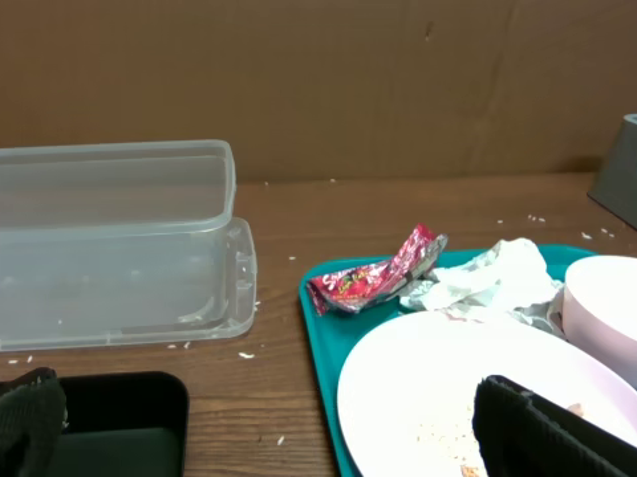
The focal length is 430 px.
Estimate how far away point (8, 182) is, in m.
0.437
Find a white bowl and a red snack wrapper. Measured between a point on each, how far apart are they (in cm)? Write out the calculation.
White bowl: pixel (628, 313), depth ≈ 34.8 cm
Red snack wrapper: pixel (347, 290), depth ≈ 36.5 cm
Offset in the image plane ≈ 22.9 cm
Depth offset = 36.5 − 34.8 = 1.7 cm
Distance = √(offset in the image plane² + depth offset²) = √(22.9² + 1.7²) = 23.0 cm
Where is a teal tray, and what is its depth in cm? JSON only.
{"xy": [336, 330], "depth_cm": 34.7}
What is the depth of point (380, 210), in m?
0.537
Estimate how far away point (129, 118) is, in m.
0.565
